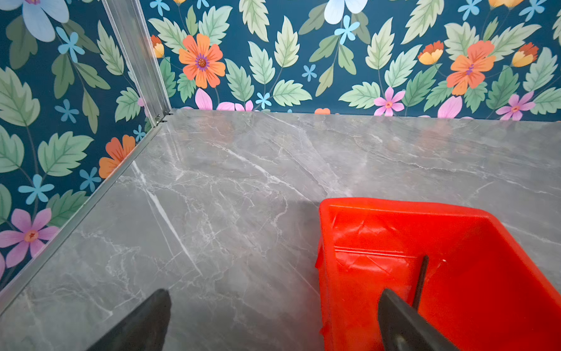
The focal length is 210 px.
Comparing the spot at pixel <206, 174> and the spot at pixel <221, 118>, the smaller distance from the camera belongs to the spot at pixel <206, 174>.
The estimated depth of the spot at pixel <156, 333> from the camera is 81 millimeters.
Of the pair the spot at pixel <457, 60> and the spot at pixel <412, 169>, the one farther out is the spot at pixel <457, 60>.
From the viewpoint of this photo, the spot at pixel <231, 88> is 436 millimeters away.
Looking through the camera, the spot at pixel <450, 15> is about 351 millimeters away.
